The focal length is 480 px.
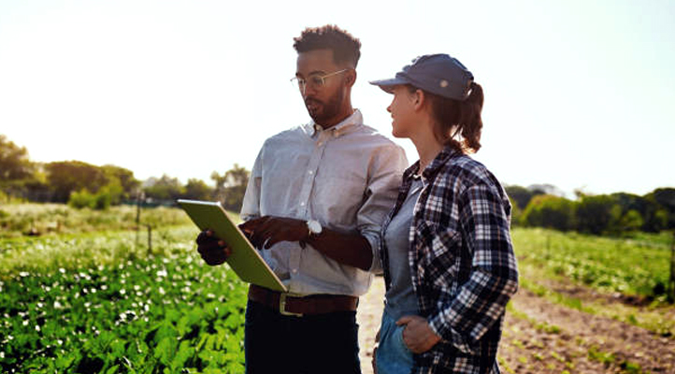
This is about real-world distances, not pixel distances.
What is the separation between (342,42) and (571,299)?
506 inches

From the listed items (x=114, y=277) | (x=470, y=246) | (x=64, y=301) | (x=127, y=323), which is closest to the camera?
(x=470, y=246)

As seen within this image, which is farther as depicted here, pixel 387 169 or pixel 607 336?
pixel 607 336

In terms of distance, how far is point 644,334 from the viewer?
834 cm

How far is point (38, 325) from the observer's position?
4.31 m

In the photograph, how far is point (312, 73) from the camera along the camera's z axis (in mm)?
2104

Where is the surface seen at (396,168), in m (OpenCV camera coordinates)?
(0.26, -0.08, 2.11)

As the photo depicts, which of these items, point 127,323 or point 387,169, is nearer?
point 387,169

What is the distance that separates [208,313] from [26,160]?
48.5 meters

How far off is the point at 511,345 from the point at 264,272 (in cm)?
625

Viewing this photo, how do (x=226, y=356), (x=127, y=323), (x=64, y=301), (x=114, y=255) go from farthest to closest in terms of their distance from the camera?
(x=114, y=255) > (x=64, y=301) > (x=127, y=323) > (x=226, y=356)

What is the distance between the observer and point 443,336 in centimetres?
141

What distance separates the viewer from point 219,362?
10.3 feet

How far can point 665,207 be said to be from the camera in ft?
170

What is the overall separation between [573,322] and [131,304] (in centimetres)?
818

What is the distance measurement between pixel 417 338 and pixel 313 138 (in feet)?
3.48

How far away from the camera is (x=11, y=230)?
17031 millimetres

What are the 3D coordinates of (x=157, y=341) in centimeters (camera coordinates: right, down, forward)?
(-133, 114, 357)

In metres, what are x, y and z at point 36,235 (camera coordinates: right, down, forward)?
(-10.53, 1.69, 16.98)

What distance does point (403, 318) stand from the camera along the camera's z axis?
1.57 meters

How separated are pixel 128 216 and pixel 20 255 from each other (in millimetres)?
18878

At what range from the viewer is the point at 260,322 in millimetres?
2055

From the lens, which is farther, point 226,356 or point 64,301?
point 64,301
